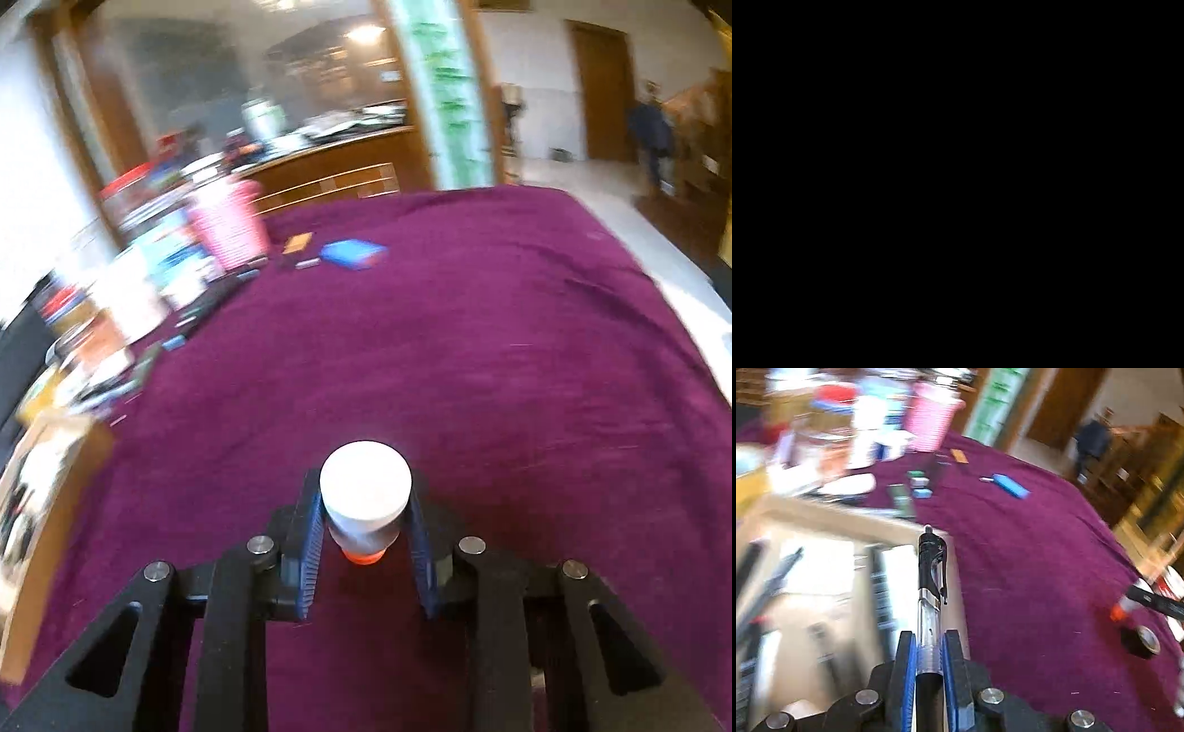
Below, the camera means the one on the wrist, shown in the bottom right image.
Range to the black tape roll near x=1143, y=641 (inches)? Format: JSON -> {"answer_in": 15.1}
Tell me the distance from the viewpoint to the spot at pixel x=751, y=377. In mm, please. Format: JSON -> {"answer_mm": 902}
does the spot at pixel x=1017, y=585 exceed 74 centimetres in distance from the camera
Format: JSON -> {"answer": false}
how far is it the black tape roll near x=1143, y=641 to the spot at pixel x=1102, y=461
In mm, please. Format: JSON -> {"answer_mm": 3374}
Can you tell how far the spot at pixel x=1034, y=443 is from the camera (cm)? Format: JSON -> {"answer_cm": 476.6}
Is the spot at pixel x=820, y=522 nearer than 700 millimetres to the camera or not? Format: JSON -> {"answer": true}
